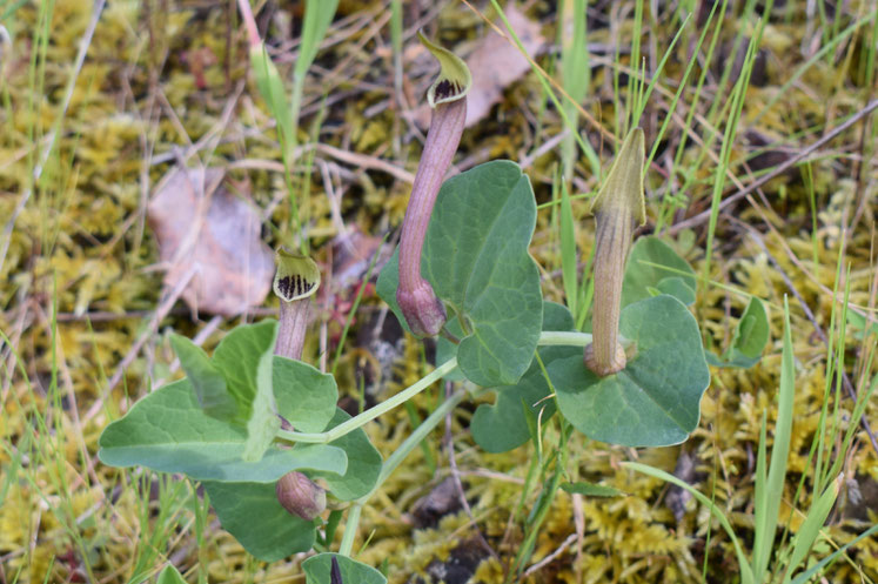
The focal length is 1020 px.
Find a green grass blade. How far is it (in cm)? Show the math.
Position in the image: (777, 451)
Edges: (761, 581), (786, 301)
Size in the image = sqrt((786 - 761)^2 + (581 - 301)^2) = 281 px
Actual size ≈ 4.2 cm
Distance from the camera = focal length * actual size / size in the image = 1020 * 4.2 / 281 = 15.2 cm
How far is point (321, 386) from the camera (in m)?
0.152
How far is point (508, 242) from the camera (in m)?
0.155
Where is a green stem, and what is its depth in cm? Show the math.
Position in the image: (372, 411)
Edges: (280, 437), (456, 364)
Size in the image = sqrt((456 - 280)^2 + (437 - 364)^2) = 191 px
Actual size ≈ 2.8 cm
Distance from the camera = focal length * actual size / size in the image = 1020 * 2.8 / 191 = 15.0 cm
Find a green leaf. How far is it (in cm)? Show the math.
Position in the image: (201, 443)
Edges: (107, 427), (344, 469)
Size in the image = sqrt((344 - 107)^2 + (469 - 427)^2) = 241 px
Actual size ≈ 3.5 cm
Distance from the camera = focal length * actual size / size in the image = 1020 * 3.5 / 241 = 14.8 cm
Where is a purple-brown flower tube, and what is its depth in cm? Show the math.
Position in the image: (427, 192)
Edges: (413, 330), (450, 53)
Size in the image = sqrt((450 - 413)^2 + (330 - 53)^2) = 279 px
Actual size ≈ 4.2 cm
Distance from the camera = focal length * actual size / size in the image = 1020 * 4.2 / 279 = 15.4 cm
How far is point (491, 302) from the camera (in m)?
0.157
